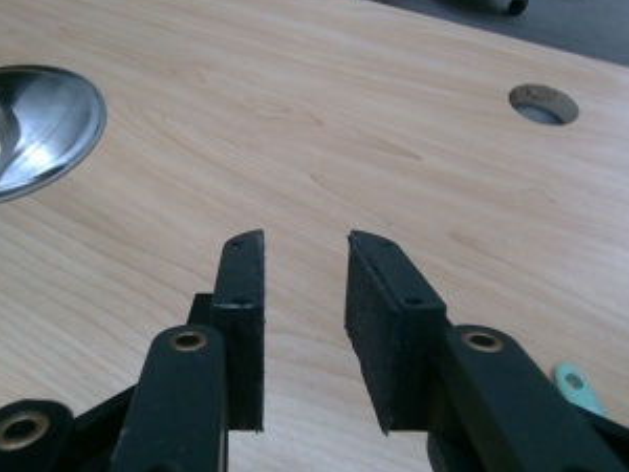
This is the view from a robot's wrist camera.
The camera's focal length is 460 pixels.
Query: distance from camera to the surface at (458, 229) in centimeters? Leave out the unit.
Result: 27.4
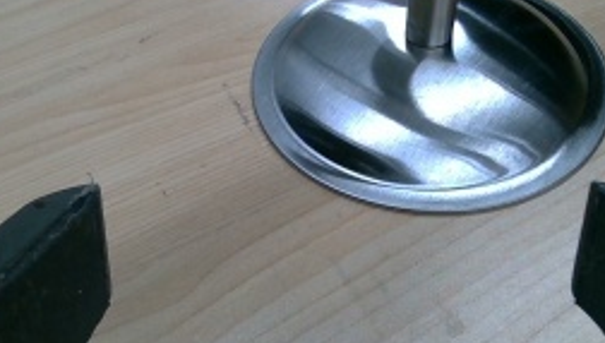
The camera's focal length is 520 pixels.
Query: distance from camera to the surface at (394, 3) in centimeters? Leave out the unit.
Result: 24.5
